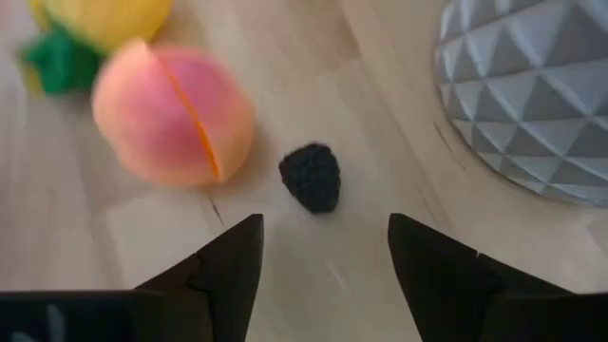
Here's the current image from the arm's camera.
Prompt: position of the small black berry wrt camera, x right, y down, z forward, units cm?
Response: (0.3, 0.2, 11.6)

